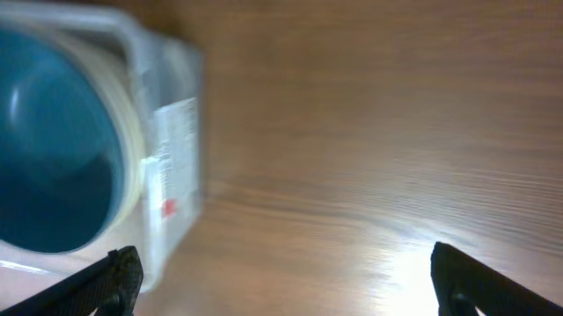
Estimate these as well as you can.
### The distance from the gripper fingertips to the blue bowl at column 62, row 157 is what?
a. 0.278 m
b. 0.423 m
a. 0.278 m

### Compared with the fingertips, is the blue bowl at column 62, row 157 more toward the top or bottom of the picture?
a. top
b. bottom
a. top

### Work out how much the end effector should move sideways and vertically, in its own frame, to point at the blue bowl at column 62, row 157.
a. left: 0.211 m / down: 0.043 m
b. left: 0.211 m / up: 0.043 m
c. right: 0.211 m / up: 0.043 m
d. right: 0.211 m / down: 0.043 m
a. left: 0.211 m / down: 0.043 m

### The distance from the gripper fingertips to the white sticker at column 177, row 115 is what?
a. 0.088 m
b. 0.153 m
b. 0.153 m

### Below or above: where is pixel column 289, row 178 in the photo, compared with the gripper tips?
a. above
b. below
a. above

